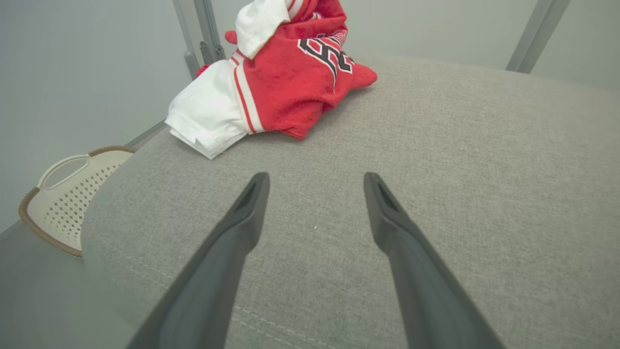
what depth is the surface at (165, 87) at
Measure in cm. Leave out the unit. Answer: 78.0
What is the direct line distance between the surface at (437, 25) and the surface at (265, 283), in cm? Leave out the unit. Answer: 76.6
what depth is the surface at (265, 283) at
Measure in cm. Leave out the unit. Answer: 16.2
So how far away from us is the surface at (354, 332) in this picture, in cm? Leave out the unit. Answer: 14.4
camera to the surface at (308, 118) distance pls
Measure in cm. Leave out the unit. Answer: 23.0
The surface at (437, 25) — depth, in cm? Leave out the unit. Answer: 63.4
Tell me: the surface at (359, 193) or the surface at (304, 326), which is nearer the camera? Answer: surface at (304, 326)
